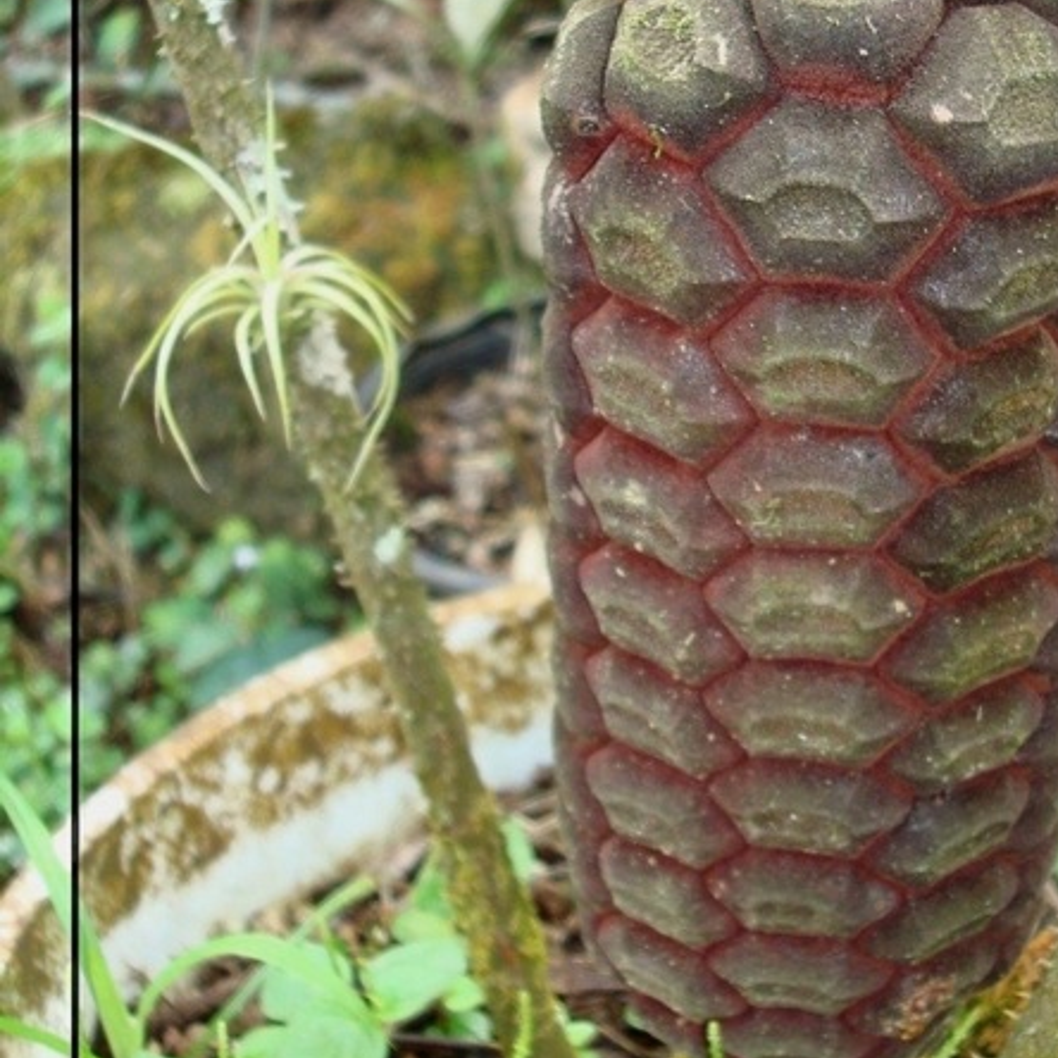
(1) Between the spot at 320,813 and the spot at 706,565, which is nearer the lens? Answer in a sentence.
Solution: That would be the spot at 706,565.
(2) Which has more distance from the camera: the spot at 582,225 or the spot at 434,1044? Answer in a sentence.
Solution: The spot at 434,1044 is deeper.
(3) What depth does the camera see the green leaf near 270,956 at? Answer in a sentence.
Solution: It's about 49.8cm away.
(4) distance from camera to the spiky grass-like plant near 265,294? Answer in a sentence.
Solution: The depth is 47.7cm.
